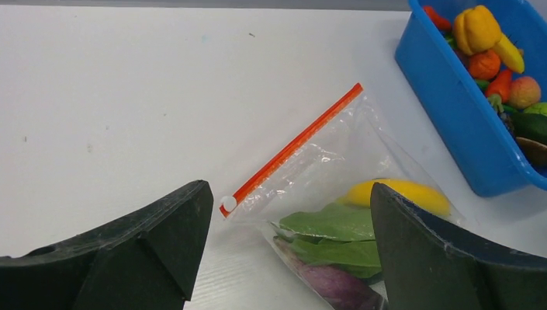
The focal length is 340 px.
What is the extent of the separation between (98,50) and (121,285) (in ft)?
1.756

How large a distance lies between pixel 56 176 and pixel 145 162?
0.101 metres

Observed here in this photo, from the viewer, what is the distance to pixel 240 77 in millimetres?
558

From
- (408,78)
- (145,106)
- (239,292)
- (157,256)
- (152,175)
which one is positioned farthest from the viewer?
(408,78)

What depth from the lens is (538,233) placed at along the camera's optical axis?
0.525m

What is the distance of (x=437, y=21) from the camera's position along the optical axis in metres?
0.600

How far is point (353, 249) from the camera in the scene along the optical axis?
36.5 cm

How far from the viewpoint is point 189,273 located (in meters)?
0.130

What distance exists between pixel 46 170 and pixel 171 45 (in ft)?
0.859

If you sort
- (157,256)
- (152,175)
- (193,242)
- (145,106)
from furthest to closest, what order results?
(145,106)
(152,175)
(193,242)
(157,256)

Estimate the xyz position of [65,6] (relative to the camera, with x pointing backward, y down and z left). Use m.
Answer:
(-0.555, -0.236, 0.330)

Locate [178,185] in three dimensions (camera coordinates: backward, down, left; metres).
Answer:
(-0.451, 0.039, 0.124)

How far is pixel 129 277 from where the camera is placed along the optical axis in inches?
3.42

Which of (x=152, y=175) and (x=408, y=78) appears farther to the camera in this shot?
(x=408, y=78)

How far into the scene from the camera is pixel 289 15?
2.156 feet

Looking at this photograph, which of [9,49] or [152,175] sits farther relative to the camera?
[9,49]

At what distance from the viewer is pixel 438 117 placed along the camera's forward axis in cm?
57.1

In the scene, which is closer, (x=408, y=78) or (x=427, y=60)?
(x=427, y=60)

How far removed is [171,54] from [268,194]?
0.299 meters

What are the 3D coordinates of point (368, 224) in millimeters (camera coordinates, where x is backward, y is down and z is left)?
(-374, 78, -108)

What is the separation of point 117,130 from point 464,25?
2.045ft

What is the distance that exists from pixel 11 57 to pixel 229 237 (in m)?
0.396

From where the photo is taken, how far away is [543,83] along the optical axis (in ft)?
2.042
